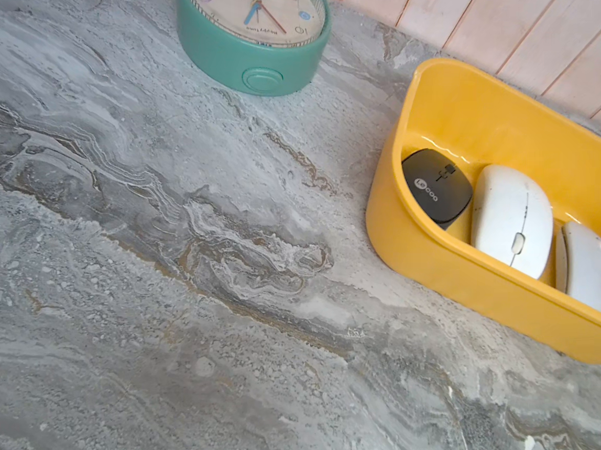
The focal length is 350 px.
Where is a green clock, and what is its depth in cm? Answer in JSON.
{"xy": [251, 6], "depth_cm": 27.7}
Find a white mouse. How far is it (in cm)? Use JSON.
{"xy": [513, 215], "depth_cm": 25.2}
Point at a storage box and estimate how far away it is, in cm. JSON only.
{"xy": [464, 115], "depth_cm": 28.6}
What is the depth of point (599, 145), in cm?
27.4
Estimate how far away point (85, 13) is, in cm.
26.8
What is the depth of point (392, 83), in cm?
34.0
